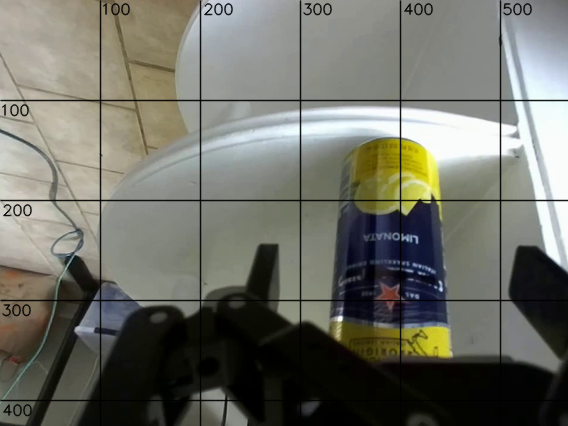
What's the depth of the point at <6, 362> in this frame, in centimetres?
about 246.6 cm
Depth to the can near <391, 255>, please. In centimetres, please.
about 19.9 cm
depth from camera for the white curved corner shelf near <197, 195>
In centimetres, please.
about 32.6 cm
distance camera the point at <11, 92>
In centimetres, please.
about 123.2 cm
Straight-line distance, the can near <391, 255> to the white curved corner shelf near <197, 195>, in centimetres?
about 17.4 cm
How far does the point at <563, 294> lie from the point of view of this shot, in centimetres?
about 12.2 cm
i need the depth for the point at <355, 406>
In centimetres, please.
about 7.2 cm
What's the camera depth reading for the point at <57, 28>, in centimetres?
about 102.5 cm
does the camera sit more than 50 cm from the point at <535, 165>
no
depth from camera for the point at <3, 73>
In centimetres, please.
about 118.0 cm
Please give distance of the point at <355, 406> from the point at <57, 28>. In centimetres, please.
about 117.8 cm
